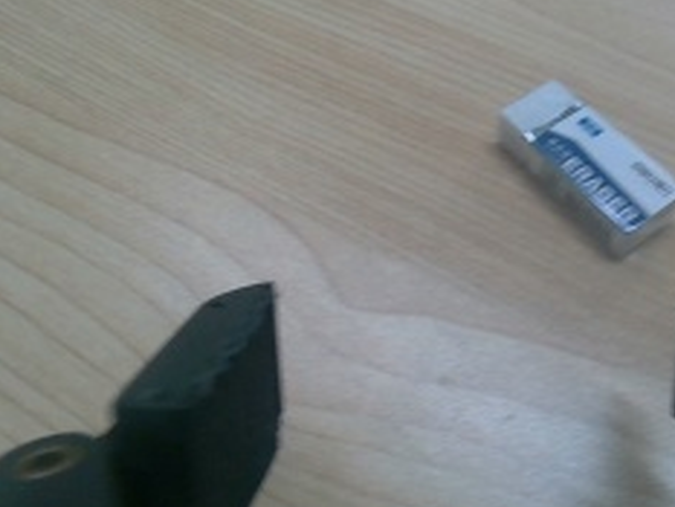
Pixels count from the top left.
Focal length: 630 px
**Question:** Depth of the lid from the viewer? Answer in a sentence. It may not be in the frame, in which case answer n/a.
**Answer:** n/a

